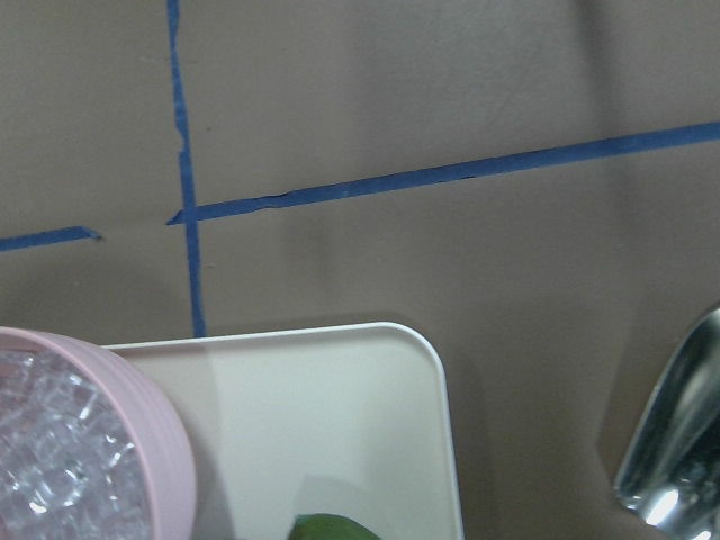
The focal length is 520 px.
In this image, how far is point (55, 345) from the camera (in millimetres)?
277

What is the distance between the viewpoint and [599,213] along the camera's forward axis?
297 millimetres

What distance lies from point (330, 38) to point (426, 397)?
238 millimetres

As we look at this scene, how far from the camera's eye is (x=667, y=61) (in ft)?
0.95

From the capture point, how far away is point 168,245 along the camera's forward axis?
368mm

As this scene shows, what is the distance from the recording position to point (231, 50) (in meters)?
0.36

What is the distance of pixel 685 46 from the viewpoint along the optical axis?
0.29 m

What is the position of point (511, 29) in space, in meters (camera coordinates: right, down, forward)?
(0.090, -0.143, 0.312)

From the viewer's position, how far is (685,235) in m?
0.28

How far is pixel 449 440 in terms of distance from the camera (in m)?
0.31

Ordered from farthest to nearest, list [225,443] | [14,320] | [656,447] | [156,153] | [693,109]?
[14,320] → [156,153] → [225,443] → [693,109] → [656,447]

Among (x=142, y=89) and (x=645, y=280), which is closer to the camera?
(x=645, y=280)

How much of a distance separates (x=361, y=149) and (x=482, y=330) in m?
0.14

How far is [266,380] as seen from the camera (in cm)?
34.3

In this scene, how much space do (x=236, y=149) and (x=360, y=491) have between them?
0.24 meters

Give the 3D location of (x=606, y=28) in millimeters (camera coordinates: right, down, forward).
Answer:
(141, -138, 298)

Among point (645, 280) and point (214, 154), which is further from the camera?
point (214, 154)

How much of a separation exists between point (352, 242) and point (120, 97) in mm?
207

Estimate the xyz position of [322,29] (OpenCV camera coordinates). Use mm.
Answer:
(-26, -157, 342)

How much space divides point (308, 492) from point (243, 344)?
104 millimetres

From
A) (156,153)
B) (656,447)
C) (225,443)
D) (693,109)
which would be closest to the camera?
(656,447)

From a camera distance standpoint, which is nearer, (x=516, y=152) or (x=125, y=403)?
(x=125, y=403)

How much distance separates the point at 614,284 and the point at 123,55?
14.49 inches
